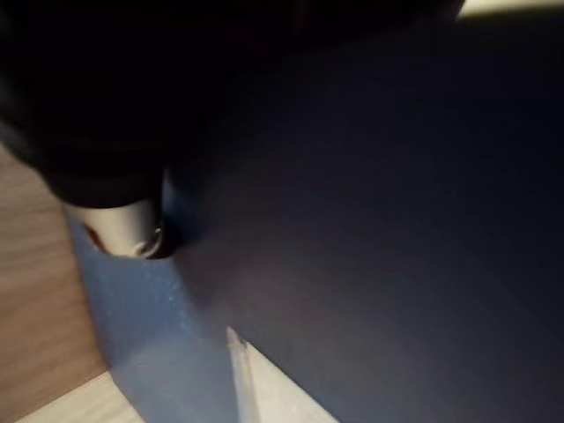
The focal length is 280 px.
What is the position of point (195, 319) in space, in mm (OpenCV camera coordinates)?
(-30, 39, 115)

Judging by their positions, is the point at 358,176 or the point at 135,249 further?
the point at 135,249

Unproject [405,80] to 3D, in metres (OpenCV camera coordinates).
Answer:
(0.022, -0.023, 0.045)

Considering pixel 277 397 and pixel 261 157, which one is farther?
pixel 277 397

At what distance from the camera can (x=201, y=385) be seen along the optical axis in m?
0.131

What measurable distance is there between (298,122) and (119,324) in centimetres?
19.3

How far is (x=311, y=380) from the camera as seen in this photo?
8.2 cm

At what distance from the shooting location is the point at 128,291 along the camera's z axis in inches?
6.07

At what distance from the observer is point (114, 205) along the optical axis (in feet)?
0.240

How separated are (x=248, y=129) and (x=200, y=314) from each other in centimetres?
7.7

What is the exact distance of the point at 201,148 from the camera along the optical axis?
3.21 inches

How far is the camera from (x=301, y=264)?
7.3cm

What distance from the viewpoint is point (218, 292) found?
0.325ft

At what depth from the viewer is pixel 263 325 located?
9.0 cm

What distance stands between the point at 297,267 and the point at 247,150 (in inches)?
1.30

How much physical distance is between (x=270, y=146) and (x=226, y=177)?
18mm

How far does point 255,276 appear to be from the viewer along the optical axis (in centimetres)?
8.5

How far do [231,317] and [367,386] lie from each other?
0.050 metres

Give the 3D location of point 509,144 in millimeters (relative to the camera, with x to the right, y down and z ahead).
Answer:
(34, -11, 39)

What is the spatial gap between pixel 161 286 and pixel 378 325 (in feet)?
0.314

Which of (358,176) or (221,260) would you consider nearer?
(358,176)
